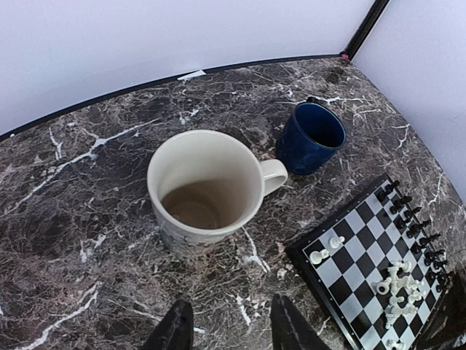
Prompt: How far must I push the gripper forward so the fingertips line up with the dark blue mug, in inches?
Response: 10.4 in

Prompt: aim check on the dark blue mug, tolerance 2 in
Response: no

